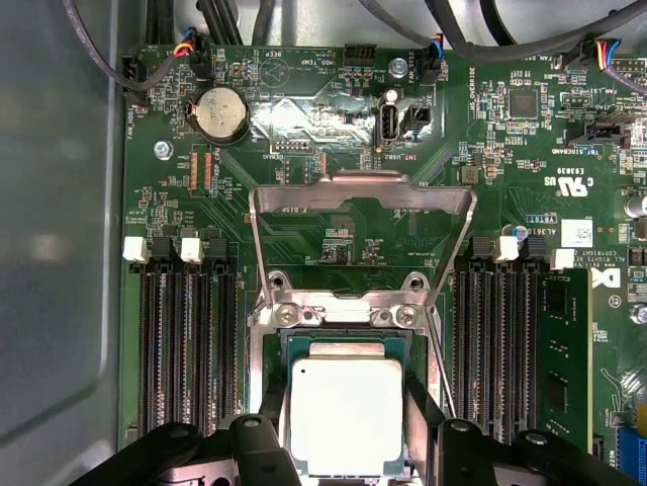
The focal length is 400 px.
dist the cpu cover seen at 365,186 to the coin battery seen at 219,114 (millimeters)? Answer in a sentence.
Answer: A straight line from the cpu cover seen at 365,186 to the coin battery seen at 219,114 would be 84 millimeters long.
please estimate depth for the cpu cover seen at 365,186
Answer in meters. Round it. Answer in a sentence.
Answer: Seen from the camera, the cpu cover seen at 365,186 lies at a depth of 0.10 meters.
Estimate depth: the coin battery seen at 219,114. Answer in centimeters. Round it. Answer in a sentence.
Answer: The coin battery seen at 219,114 appears at a camera distance of 15 centimeters.
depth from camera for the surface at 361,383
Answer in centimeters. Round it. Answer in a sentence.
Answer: Seen from the camera, the surface at 361,383 lies at a depth of 15 centimeters.
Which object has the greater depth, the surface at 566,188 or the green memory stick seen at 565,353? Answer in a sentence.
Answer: Of the surface at 566,188 and the green memory stick seen at 565,353, the one sitting further away is the surface at 566,188.
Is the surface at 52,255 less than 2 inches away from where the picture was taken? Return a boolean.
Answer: False
